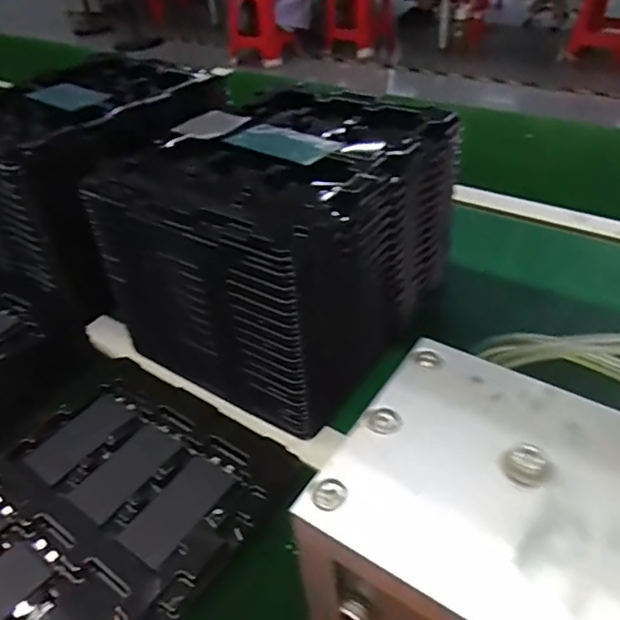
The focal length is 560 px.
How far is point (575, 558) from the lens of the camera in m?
0.134

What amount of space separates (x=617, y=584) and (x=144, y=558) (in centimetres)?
32.9

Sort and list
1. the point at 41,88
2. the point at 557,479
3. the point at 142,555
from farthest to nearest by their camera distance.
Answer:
the point at 41,88 → the point at 142,555 → the point at 557,479

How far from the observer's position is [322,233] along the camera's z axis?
1.352 feet

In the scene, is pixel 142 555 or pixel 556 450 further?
pixel 142 555

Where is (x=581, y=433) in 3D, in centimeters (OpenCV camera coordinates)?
(7.8, 3.5, 16.1)

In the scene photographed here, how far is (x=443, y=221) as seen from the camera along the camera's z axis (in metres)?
0.557

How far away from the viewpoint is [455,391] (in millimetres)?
174

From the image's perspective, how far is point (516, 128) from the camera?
75.4cm

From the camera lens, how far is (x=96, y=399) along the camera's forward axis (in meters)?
0.494

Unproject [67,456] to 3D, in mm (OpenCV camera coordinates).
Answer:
(-193, 117, 446)

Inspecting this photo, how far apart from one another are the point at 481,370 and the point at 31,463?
393 millimetres

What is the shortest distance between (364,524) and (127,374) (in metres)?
0.411

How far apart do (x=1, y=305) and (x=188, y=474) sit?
255mm

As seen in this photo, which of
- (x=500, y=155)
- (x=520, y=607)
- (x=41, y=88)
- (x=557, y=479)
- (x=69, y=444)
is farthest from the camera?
(x=500, y=155)

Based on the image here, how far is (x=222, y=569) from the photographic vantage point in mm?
379

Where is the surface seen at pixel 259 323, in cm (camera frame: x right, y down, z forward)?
(-3.7, 1.0, 40.4)

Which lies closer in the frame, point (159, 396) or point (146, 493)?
point (146, 493)

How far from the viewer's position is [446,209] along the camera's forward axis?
1.815 feet

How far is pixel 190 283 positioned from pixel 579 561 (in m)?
0.373

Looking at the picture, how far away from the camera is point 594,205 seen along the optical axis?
750 mm

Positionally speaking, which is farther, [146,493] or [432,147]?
[432,147]

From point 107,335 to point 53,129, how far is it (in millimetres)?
202
